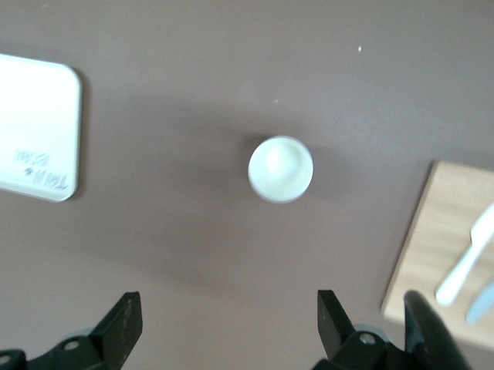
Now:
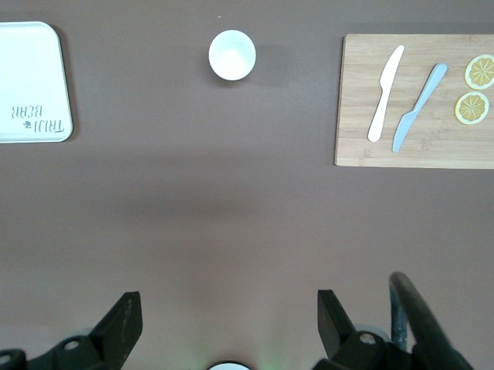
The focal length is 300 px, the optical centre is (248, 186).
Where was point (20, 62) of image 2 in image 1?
[34, 103]
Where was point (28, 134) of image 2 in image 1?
[27, 182]
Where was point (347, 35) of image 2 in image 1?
[440, 163]
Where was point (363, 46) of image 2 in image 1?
[459, 182]
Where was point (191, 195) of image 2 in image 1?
[194, 298]
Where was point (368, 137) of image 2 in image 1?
[436, 295]
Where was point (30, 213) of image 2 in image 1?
[13, 265]
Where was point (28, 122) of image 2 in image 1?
[30, 170]
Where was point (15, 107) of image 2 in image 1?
[19, 151]
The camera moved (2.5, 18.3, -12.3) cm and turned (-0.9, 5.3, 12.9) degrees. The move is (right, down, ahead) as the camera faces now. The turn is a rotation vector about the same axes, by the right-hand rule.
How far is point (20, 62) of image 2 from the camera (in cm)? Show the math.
Match in image 1: (34, 103)
Lens distortion: small
Corrected for the turn = (34, 103) rotated by (0.9, -5.3, -12.9) degrees = (-27, 149)
Parallax in y = 149 - 62 = 87 px
Pixels from centre = 149 - 186 = -37 px
Depth = (focal length · move down - pixels from centre · move ahead) / parallax = (300 · 18.3 - (-37) · (-12.3)) / 87 = (5490 - 455.1) / 87 = 5034.9 / 87 = 57.9 cm
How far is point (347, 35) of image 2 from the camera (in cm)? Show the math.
Match in image 1: (440, 163)
Lens distortion: small
Corrected for the turn = (440, 163) rotated by (0.9, -5.3, -12.9) degrees = (394, 122)
Parallax in y = 122 - 35 = 87 px
Pixels from centre = 122 - 186 = -64 px
Depth = (focal length · move down - pixels from centre · move ahead) / parallax = (300 · 18.3 - (-64) · (-12.3)) / 87 = (5490 - 787.2) / 87 = 4702.8 / 87 = 54.1 cm
